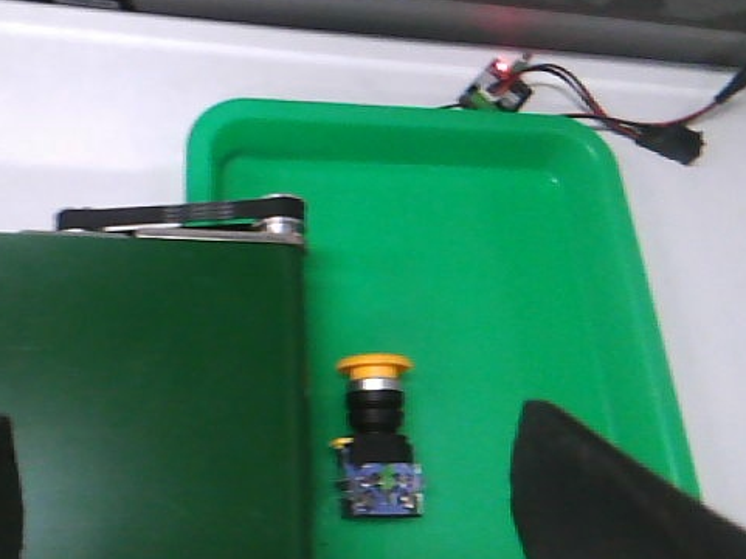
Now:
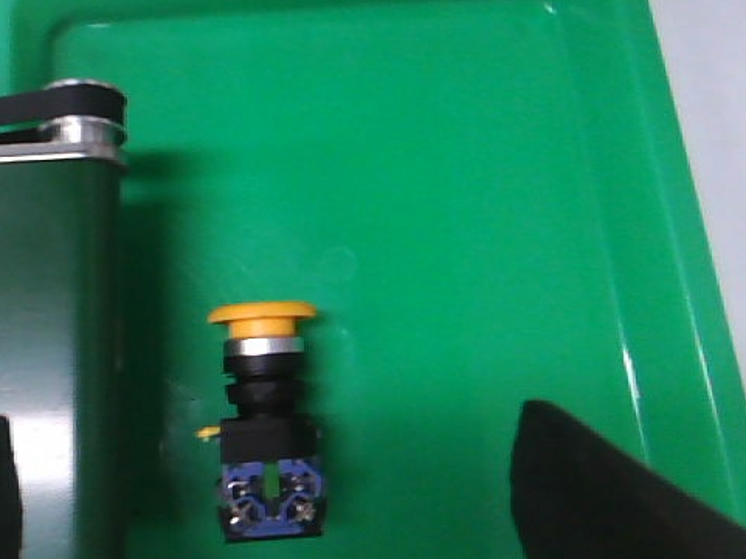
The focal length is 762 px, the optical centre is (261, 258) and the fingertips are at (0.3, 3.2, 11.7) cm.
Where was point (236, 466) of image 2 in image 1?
[360, 467]
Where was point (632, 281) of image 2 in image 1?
[611, 363]
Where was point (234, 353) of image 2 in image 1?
[357, 389]
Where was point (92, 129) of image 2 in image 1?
[289, 226]
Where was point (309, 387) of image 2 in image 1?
[405, 417]
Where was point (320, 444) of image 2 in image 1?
[414, 456]
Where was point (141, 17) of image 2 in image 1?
[283, 157]
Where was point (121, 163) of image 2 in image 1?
[305, 250]
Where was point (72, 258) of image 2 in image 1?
[279, 308]
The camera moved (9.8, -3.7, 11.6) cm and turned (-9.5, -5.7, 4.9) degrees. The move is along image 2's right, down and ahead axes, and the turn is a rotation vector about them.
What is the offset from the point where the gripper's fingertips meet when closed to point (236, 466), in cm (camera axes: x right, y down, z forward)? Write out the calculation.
Match in image 1: (360, 467)
Lens distortion: small
Corrected for the turn = (360, 467) rotated by (9.5, 5.7, -4.9) degrees = (446, 326)
Parallax in x = 446 − 236 = 210 px
Pixels from centre = 446 − 261 = 185 px
Depth = (focal length × move right − pixels from centre × move ahead) / parallax = (762 × 9.8 − 185 × 11.6) / 210 = (7467.6 − 2146) / 210 = 5321.6 / 210 = 25.3 cm
Right of the camera = (x − centre x) × depth / focal length = (236 − 261) × 25.3 / 762 = -0.8 cm
Down from the camera = (y − centre y) × depth / focal length = (466 − 258) × 25.3 / 762 = 6.9 cm
Offset = (right, down, depth) − fingertips = (-0.8, 6.9, 25.3) − (0.3, 3.2, 11.7) = (-1.1, 3.7, 13.6) cm
Between the fingers? no
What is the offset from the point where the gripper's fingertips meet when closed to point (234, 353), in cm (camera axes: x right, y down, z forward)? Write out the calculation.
Match in image 1: (357, 389)
Lens distortion: small
Corrected for the turn = (357, 389) rotated by (9.5, 5.7, -4.9) degrees = (439, 251)
Parallax in x = 439 − 234 = 205 px
Pixels from centre = 439 − 261 = 178 px
Depth = (focal length × move right − pixels from centre × move ahead) / parallax = (762 × 9.8 − 178 × 11.6) / 205 = (7467.6 − 2064.8) / 205 = 5402.8 / 205 = 26.4 cm
Right of the camera = (x − centre x) × depth / focal length = (234 − 261) × 26.4 / 762 = -0.9 cm
Down from the camera = (y − centre y) × depth / focal length = (353 − 258) × 26.4 / 762 = 3.3 cm
Offset = (right, down, depth) − fingertips = (-0.9, 3.3, 26.4) − (0.3, 3.2, 11.7) = (-1.2, 0.1, 14.7) cm
Between the fingers? no
